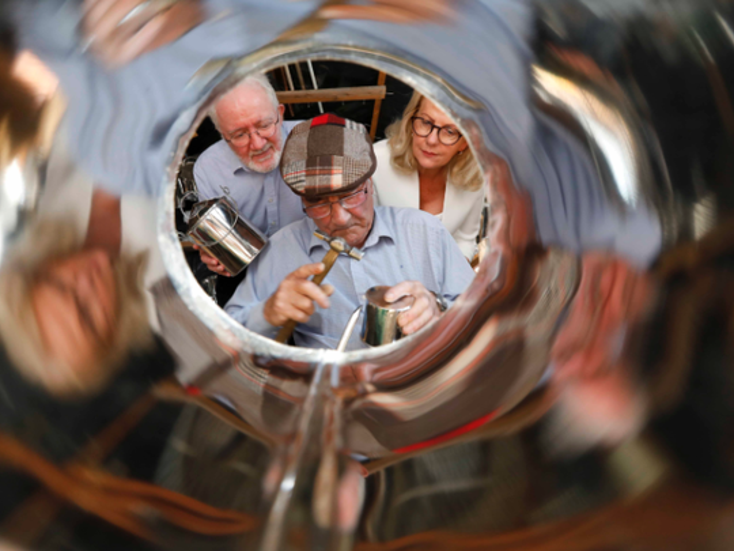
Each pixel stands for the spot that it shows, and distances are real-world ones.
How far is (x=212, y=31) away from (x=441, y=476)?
1.48 feet

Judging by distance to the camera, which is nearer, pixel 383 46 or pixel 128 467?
pixel 128 467

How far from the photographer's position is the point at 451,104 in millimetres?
568

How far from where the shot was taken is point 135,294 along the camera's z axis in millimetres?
507

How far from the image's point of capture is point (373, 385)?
57 centimetres

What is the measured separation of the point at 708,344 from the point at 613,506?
13 cm

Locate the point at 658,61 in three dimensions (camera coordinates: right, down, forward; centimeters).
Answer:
(21, -15, 37)

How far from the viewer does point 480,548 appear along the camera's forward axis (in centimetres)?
29

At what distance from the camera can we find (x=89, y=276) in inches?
18.2

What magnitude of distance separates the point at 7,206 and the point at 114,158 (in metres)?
0.11

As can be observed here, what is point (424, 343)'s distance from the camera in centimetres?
61

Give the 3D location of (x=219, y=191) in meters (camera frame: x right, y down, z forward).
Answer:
(-0.37, -0.21, 1.22)

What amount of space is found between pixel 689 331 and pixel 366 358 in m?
0.37

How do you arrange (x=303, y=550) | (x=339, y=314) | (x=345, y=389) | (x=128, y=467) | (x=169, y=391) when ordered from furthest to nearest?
(x=339, y=314) > (x=345, y=389) > (x=169, y=391) > (x=128, y=467) > (x=303, y=550)

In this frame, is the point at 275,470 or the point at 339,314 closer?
the point at 275,470

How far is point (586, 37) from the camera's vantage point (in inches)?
15.2

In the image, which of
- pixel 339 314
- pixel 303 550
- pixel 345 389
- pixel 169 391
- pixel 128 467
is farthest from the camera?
pixel 339 314

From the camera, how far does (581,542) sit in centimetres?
28

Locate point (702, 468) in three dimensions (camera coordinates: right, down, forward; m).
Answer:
(0.19, 0.11, 0.29)

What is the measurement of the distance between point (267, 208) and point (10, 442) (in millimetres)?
1013

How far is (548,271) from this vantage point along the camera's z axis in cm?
49

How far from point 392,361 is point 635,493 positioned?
340 mm
